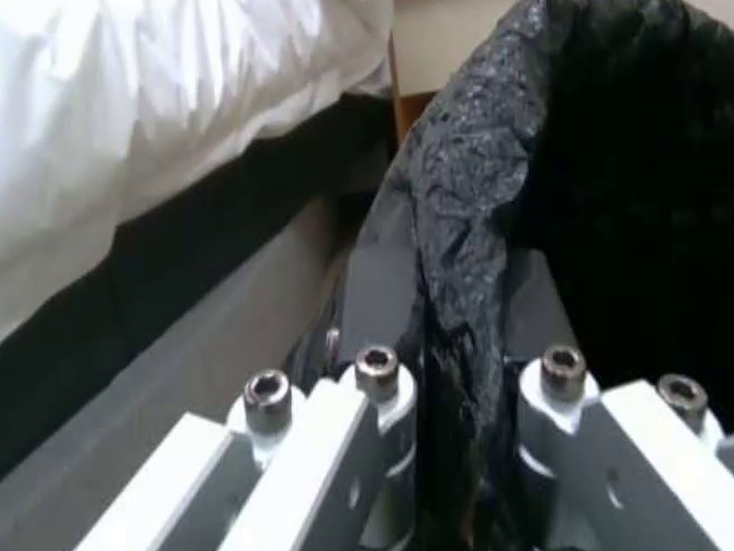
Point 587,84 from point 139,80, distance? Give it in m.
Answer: About 0.450 metres apart.
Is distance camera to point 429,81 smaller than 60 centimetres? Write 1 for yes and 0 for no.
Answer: 0
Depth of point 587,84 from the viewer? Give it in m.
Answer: Depth: 0.163 metres.
